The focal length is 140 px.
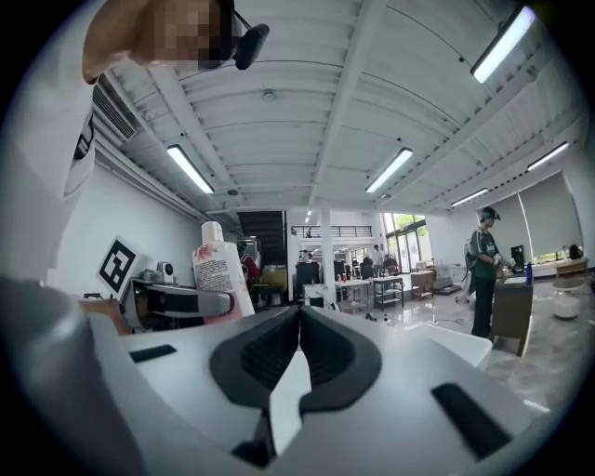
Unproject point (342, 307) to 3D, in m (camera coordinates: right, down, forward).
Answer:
(0.984, 1.602, 3.013)

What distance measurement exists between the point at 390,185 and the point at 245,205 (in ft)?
11.820

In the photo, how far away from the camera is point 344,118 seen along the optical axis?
4.654 feet

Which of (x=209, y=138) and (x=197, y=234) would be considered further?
(x=197, y=234)

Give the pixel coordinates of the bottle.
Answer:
(219,271)

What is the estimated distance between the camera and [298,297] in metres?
3.415

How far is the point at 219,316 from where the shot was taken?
5.21 inches

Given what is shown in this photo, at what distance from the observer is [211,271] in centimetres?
15.4

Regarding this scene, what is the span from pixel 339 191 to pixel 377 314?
3115mm

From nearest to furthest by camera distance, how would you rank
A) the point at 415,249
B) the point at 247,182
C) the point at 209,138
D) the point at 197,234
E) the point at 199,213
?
1. the point at 209,138
2. the point at 247,182
3. the point at 199,213
4. the point at 197,234
5. the point at 415,249

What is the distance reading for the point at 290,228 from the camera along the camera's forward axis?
3.779 meters

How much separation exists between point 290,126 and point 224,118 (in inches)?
33.74

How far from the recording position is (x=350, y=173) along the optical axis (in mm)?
2578

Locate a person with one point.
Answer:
[483, 271]

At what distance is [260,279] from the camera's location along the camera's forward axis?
3124 mm

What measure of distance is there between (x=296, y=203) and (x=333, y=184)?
3.401 feet

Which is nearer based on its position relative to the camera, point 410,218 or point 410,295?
point 410,295

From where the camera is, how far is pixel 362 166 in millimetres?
2355

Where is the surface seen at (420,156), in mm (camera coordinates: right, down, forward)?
(2167, -1474, 1856)
